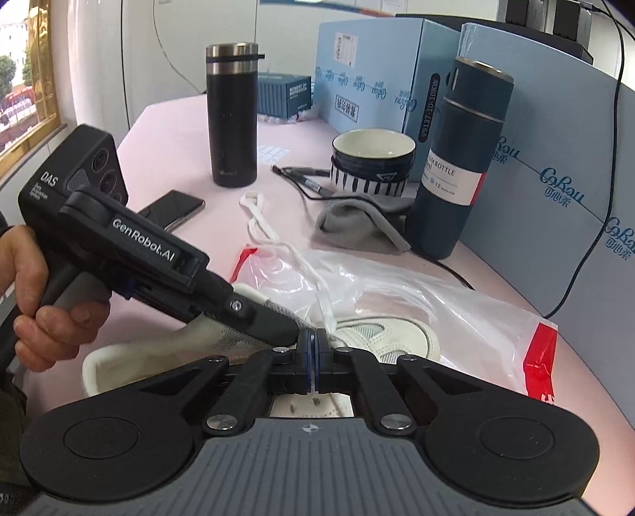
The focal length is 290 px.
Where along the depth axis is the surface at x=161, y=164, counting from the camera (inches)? 18.7 in
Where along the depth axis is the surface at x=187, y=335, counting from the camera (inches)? 6.0 in
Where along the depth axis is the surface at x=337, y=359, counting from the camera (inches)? 4.0 in
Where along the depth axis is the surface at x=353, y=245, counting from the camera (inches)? 12.7 in
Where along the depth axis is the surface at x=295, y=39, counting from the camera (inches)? 66.0 in
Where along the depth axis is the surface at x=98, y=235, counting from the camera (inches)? 4.4 in
